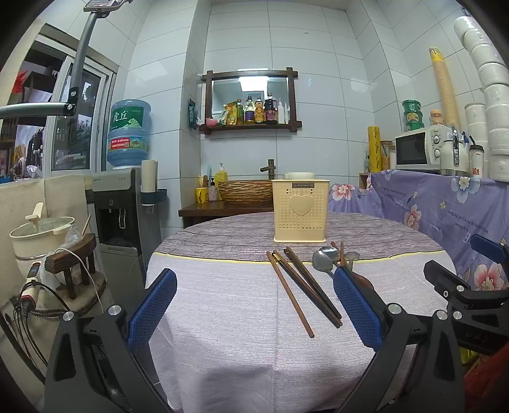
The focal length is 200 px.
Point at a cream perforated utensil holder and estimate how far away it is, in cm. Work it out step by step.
Position in the image: (301, 201)
Opposite edges: (274, 211), (326, 211)
Size in pixels = 326 - 274 = 52 px
Physical size ≈ 13.0 cm
Depth = focal length × physical size / size in pixels = 200 × 13.0 / 52 = 50.0 cm
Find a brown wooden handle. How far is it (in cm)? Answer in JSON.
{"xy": [290, 254], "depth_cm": 39.4}
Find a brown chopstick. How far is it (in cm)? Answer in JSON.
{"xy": [271, 258], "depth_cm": 38.0}
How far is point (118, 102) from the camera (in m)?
0.774
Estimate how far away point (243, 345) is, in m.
0.169
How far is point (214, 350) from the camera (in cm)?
16.2
